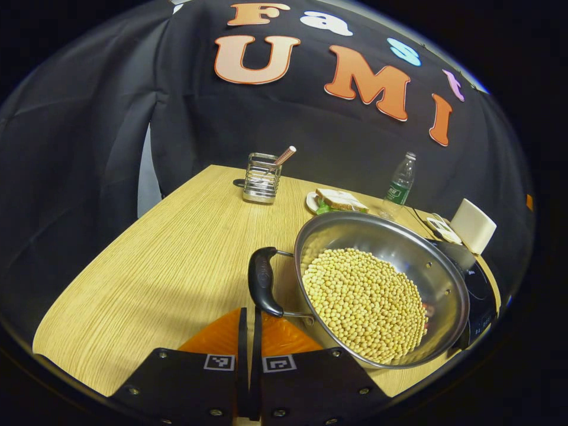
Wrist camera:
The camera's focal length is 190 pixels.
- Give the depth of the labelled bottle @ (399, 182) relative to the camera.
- ~45.5 centimetres
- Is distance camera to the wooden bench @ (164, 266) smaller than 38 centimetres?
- yes
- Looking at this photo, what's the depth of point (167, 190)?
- ~73.0 centimetres
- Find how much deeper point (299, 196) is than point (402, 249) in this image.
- ~20.6 centimetres
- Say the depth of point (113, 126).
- ~36.8 centimetres
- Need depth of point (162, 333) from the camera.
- ~10.5 centimetres
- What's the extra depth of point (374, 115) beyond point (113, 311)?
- ~46.0 centimetres
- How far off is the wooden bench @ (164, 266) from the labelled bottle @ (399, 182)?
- ~56.8 centimetres
